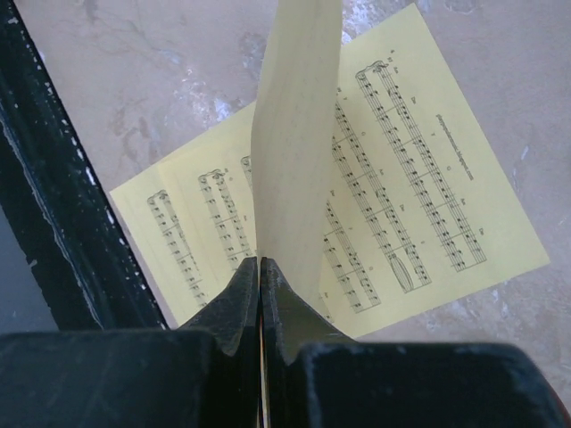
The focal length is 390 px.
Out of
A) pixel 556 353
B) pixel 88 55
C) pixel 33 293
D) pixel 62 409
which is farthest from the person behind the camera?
pixel 33 293

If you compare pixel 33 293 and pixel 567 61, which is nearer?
pixel 567 61

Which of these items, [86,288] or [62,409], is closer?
[62,409]

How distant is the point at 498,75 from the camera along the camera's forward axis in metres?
0.276

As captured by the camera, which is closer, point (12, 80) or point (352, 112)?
point (352, 112)

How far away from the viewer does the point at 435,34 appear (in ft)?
0.925

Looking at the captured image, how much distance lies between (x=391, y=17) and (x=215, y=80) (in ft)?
0.470

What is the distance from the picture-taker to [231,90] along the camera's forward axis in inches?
12.57

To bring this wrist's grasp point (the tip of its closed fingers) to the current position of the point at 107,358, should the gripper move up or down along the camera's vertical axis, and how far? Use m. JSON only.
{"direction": "up", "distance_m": 0.016}

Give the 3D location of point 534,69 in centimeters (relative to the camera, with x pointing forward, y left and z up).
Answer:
(27.1, -16.9, 9.8)

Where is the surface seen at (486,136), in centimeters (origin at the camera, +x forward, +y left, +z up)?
(28.2, -14.2, 5.5)

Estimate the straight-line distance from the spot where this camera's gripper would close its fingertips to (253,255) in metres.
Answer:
0.184

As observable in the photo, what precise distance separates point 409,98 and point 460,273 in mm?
135

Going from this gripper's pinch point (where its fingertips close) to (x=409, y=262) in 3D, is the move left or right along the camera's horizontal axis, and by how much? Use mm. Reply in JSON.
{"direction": "right", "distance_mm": 105}

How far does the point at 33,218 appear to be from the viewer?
1.209 feet

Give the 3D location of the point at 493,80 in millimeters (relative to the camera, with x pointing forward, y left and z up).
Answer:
(277, -145, 93)

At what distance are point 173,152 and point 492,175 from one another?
0.253 m

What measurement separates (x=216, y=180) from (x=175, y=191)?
0.133 ft

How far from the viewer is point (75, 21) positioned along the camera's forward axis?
0.344 m

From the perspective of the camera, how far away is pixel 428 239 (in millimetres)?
298

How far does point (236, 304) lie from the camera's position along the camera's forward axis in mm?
94

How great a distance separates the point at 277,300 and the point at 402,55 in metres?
0.250

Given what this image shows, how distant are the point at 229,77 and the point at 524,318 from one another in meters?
0.292

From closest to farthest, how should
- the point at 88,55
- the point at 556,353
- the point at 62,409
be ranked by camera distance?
the point at 62,409, the point at 556,353, the point at 88,55

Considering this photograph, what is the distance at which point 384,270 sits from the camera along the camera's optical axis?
308 mm

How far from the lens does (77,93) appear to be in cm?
35.2

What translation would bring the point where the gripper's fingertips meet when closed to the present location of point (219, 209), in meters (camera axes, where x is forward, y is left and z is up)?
(0.185, 0.048, 0.032)
